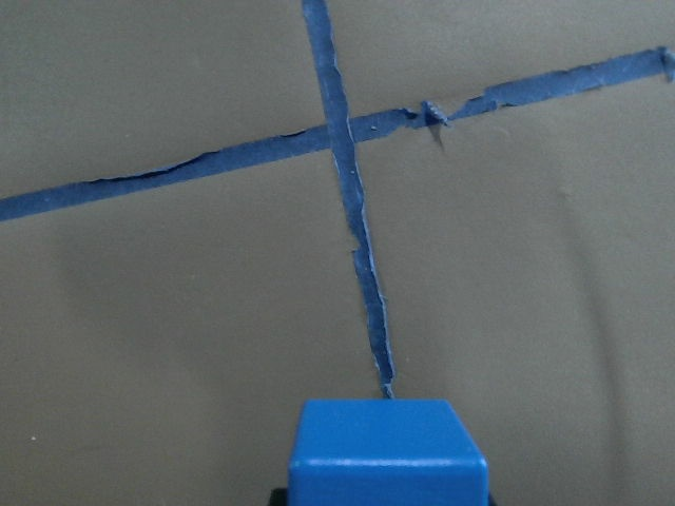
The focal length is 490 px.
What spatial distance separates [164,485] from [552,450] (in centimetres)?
16.6

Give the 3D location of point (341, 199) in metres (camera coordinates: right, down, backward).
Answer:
(0.001, -0.021, -0.199)

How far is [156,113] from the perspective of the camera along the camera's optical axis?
207mm

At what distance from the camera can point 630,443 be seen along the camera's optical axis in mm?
189

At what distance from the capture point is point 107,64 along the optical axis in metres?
0.209

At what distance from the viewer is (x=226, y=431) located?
211 millimetres

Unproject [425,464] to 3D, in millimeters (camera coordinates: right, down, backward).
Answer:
(21, 51, -117)

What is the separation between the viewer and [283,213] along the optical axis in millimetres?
202

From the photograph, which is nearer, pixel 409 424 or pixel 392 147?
pixel 409 424

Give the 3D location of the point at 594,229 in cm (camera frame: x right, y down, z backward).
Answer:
(9.8, -0.8, -18.6)

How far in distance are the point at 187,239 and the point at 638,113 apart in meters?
0.185

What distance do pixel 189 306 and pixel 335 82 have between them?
0.112 meters

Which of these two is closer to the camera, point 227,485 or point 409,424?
point 409,424

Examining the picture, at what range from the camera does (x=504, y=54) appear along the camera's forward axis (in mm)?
187

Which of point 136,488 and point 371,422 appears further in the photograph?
point 136,488

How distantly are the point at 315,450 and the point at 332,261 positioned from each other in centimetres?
9.2

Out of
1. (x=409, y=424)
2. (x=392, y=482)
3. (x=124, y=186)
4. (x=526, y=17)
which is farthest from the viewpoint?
(x=124, y=186)

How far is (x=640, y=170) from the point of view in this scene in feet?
0.600

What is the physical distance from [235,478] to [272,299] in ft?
0.263

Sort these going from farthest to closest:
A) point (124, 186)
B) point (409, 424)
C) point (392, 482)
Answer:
point (124, 186) > point (409, 424) > point (392, 482)

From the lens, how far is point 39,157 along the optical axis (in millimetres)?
216

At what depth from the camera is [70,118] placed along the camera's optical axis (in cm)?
21.3

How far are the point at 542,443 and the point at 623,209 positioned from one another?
97mm
